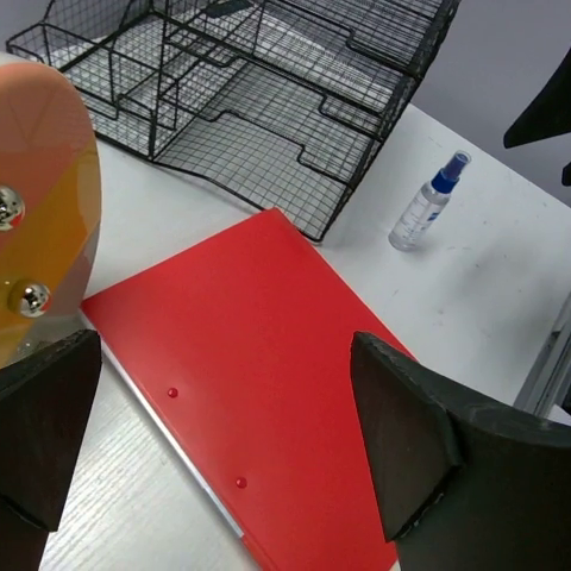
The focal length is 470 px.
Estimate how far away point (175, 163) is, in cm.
54.6
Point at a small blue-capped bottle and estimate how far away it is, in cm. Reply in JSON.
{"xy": [432, 199], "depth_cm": 48.3}
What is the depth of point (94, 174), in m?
0.32
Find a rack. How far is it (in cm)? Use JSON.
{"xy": [274, 100], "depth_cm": 66.3}
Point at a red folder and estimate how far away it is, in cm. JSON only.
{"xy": [231, 333], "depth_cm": 42.8}
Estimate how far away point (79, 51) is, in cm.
63.0
